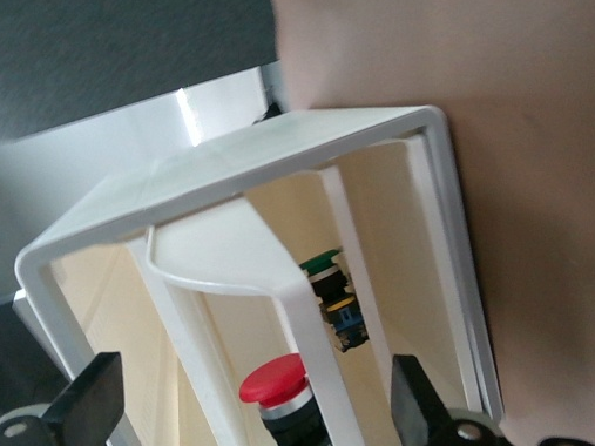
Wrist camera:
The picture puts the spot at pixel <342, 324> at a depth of 14.3 inches.
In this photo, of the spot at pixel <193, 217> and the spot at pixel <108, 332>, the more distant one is the spot at pixel <108, 332>.
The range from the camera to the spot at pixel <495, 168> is 11.3 inches.
